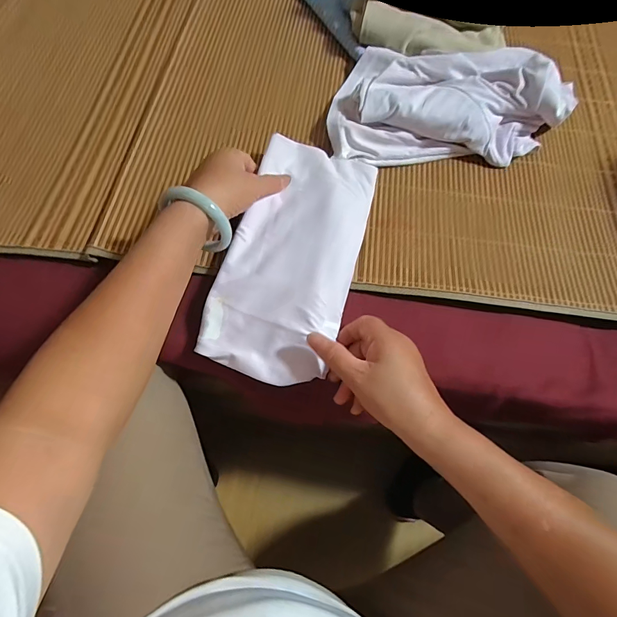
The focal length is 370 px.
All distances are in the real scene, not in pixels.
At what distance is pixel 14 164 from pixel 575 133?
738 mm

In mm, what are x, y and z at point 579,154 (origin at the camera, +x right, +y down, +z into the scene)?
(368, -210, 504)

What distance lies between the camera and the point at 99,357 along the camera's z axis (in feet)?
0.944

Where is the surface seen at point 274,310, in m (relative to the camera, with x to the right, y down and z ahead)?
(-0.034, 0.002, 0.368)

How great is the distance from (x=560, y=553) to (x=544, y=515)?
24 mm

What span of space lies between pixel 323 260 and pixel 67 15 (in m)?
0.597

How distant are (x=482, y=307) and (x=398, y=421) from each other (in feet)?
0.592

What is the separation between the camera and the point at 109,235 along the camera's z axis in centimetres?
41.2

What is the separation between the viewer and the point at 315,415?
30.77 inches

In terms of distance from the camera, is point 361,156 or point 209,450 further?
point 209,450

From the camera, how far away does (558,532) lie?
25.2cm

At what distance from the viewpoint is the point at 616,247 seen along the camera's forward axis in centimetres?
44.3

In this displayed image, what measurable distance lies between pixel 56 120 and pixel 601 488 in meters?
0.727

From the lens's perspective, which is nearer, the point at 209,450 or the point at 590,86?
the point at 590,86

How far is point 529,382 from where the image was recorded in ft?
1.285

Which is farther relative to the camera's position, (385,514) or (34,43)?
(385,514)

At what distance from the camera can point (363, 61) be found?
52.5 centimetres

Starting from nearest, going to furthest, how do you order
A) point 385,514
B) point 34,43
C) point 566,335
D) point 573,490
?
point 573,490 < point 566,335 < point 34,43 < point 385,514

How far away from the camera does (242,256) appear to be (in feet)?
1.302

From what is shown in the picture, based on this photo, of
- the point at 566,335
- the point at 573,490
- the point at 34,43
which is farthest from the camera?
the point at 34,43

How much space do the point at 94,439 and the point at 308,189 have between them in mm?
319

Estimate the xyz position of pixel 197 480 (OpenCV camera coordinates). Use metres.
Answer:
(-0.125, 0.194, 0.418)

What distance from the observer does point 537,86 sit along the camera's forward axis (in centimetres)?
44.6
